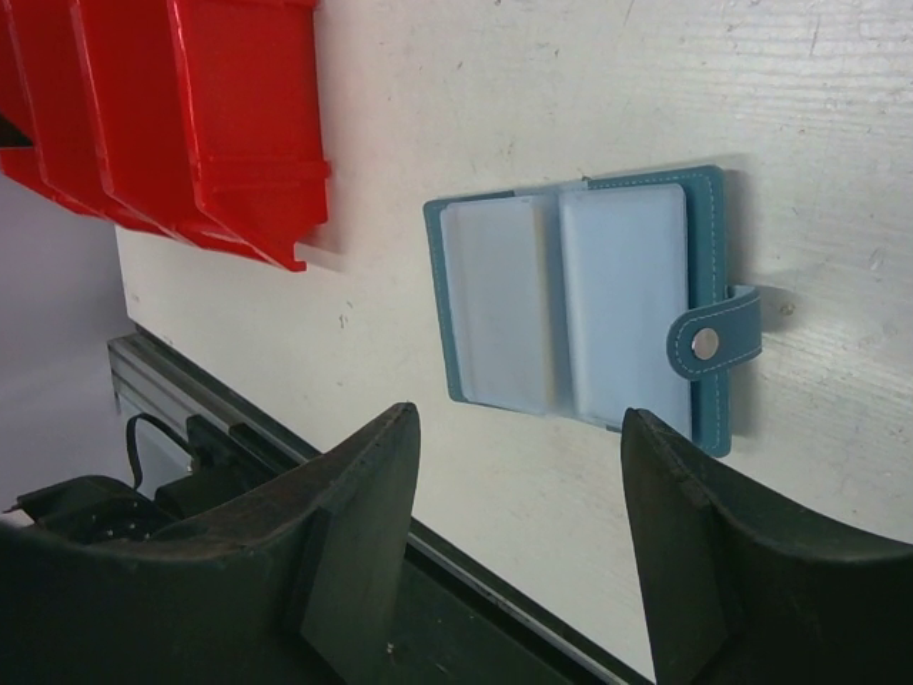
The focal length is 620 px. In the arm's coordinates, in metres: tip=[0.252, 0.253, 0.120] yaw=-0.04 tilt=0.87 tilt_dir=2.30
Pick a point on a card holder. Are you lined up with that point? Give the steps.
Card holder: at (595, 320)
Going straight down, the gripper lands at: (711, 324)
Error right in the image ≈ -0.044 m
Error up in the image ≈ -0.004 m
Image right, in the arm's axes = (cos(yaw), sin(yaw)) = (cos(-0.04), sin(-0.04)) = (0.999, -0.040)
Image up, in the arm's axes = (-sin(yaw), cos(yaw)) = (0.040, 0.999)
Move = error right × image right + error up × image up = -0.044 × (0.999, -0.040) + (-0.004) × (0.040, 0.999) = (-0.044, -0.002) m
Target = tip + move = (0.252, 0.253) + (-0.044, -0.002) = (0.208, 0.251) m
Distance to move = √((-0.044)² + (-0.002)²) = 0.044 m
Lined up (within 0.02 m)? 0.044 ≥ 0.02, so no
